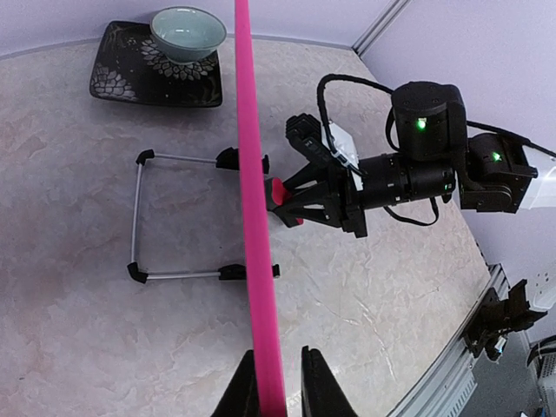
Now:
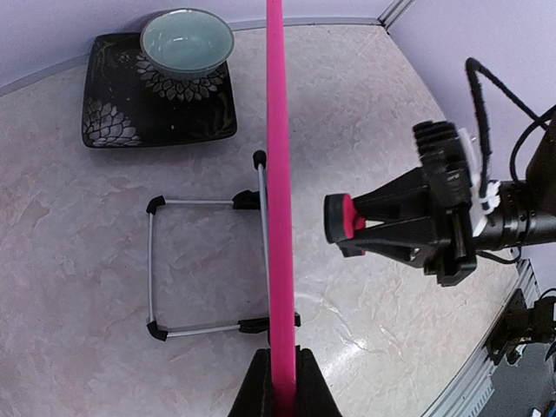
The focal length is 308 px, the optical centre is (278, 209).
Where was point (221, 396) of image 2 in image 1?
[185, 341]
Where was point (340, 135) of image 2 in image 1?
hidden
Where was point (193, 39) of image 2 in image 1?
[192, 32]
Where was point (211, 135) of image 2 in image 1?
[200, 104]
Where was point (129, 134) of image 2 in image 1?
[129, 94]
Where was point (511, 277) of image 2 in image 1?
[482, 275]
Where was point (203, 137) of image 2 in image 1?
[193, 104]
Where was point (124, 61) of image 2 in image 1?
[131, 44]
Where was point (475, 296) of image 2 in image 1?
[447, 285]
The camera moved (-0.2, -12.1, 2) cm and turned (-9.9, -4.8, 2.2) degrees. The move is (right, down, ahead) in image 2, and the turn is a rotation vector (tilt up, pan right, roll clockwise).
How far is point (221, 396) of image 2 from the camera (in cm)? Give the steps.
Match in image 1: (185, 341)
Lens distortion: too large to triangulate
Estimated depth ≈ 29.5 cm
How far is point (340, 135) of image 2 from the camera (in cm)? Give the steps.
Match in image 1: hidden, so can't triangulate
Estimated depth ≈ 46.6 cm
